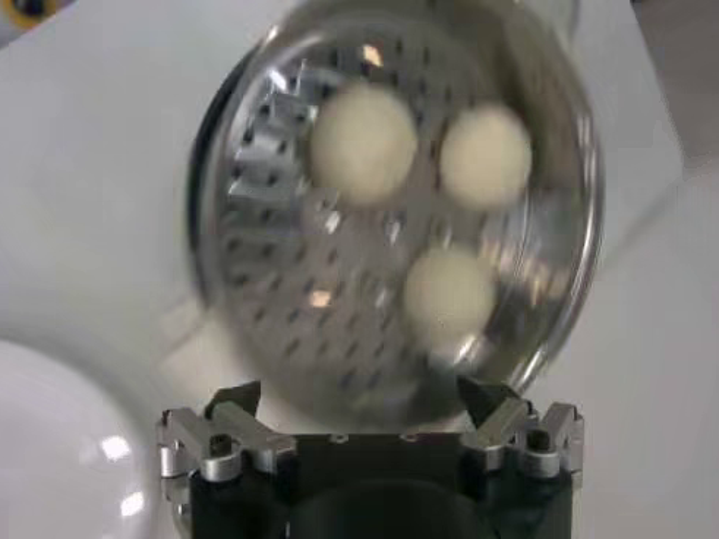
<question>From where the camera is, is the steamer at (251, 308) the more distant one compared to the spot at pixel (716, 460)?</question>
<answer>No</answer>
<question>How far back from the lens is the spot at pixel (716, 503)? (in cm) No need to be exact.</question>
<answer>About 41cm</answer>
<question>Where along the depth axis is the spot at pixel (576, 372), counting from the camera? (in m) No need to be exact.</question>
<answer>About 0.59m</answer>
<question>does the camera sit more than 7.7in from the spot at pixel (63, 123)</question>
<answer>Yes</answer>
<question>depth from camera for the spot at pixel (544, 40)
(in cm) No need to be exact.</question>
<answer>About 32cm</answer>
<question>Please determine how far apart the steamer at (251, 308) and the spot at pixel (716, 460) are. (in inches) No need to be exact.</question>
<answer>About 17in</answer>
